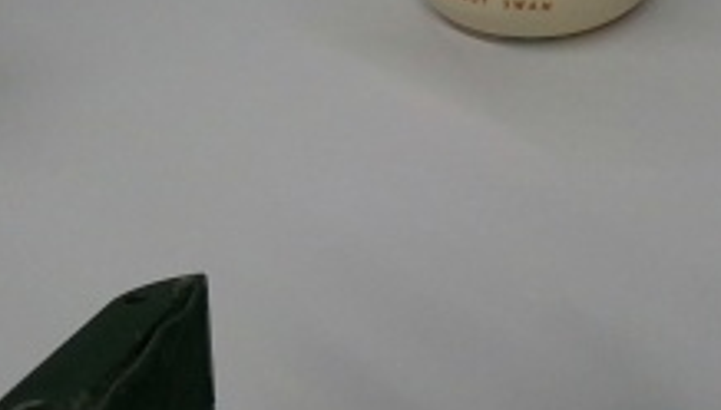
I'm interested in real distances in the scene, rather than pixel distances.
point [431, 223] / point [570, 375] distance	2.6 inches
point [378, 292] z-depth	8.2 inches
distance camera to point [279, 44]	12.2 inches
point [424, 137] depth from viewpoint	9.9 inches
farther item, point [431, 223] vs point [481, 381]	point [431, 223]
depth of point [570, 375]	7.0 inches
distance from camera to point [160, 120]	11.2 inches
